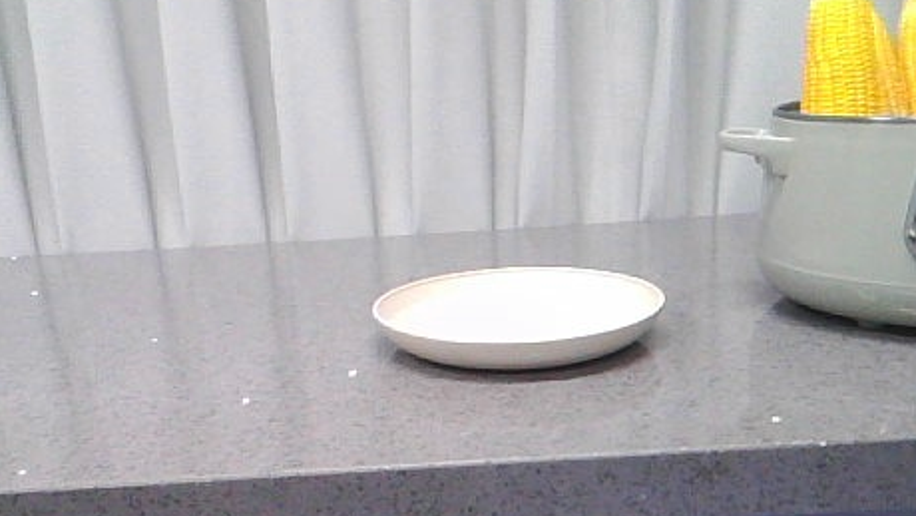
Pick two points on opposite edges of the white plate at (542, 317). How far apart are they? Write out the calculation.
True size ≈ 18.8 cm
Opposite edges: (375, 317), (654, 317)
Apparent size = 654 - 375 = 279 px
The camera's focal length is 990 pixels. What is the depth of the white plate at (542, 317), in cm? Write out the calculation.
Depth = focal length × true size / apparent size = 990 × 18.8 / 279 = 66.7 cm
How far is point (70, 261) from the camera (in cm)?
106.1
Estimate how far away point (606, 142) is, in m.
1.07
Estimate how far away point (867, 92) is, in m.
0.66
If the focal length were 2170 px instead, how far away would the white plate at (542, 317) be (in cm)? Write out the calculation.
Depth = focal length × true size / apparent size = 2170 × 18.8 / 279 = 146.2 cm
